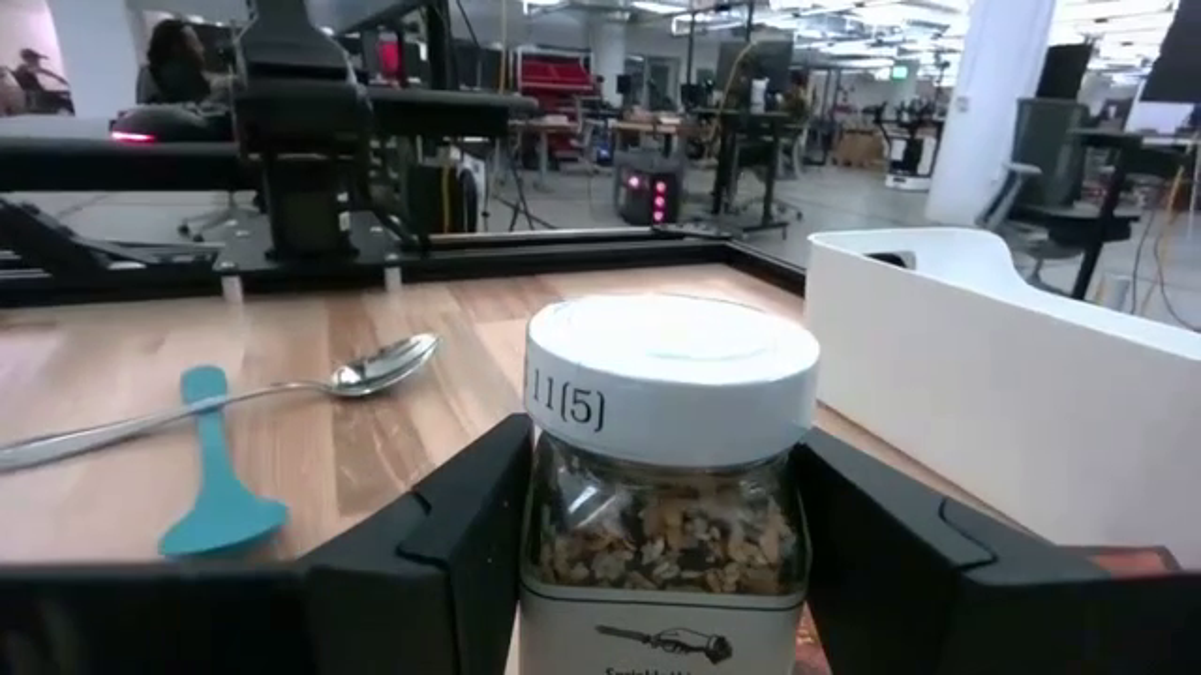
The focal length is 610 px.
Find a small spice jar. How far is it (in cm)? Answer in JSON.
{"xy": [672, 375], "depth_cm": 7.4}
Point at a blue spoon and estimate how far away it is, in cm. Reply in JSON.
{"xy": [231, 516], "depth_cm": 20.0}
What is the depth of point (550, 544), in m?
0.082
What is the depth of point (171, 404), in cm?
28.4
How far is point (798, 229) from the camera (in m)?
4.090
